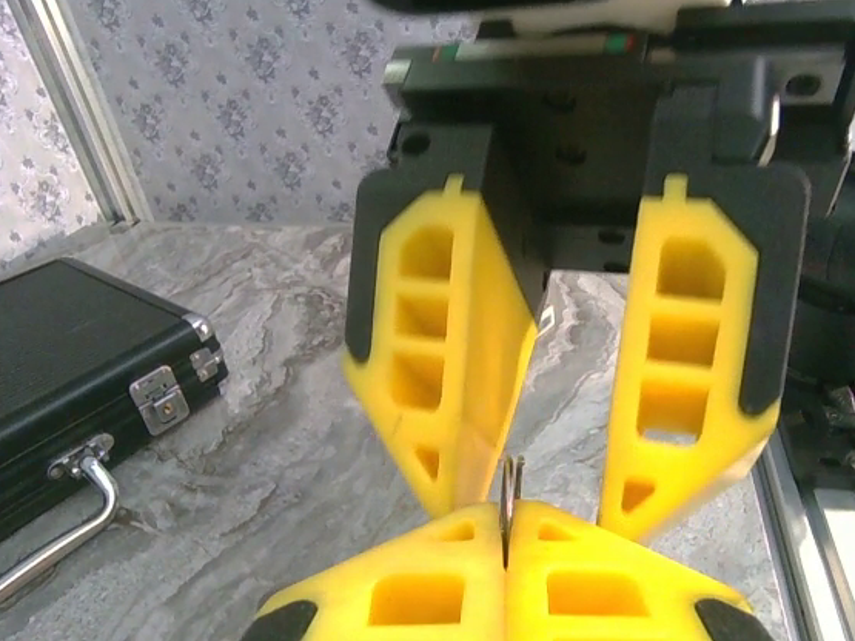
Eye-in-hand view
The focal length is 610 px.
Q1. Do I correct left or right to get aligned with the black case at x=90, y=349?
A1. left

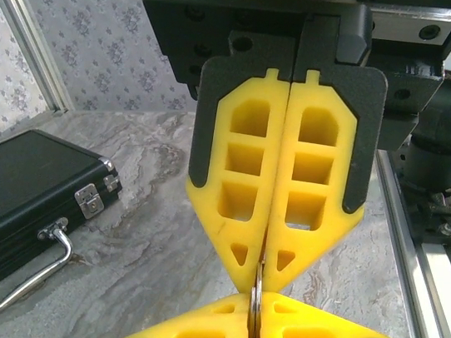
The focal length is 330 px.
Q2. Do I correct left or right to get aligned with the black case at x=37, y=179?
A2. left

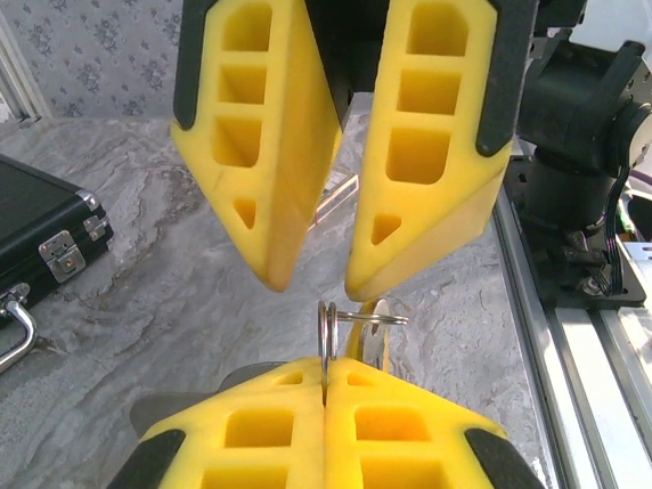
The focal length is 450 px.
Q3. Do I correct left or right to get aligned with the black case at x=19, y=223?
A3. left

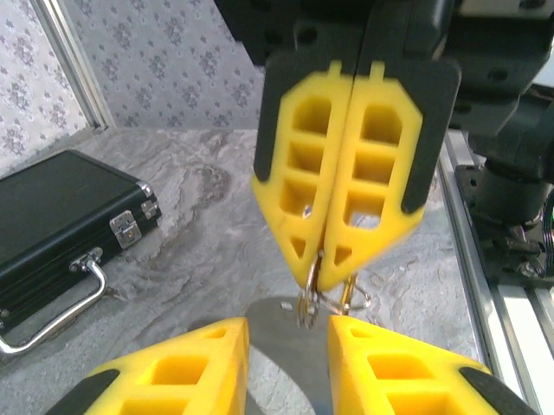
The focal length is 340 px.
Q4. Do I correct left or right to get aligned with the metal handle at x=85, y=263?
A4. left

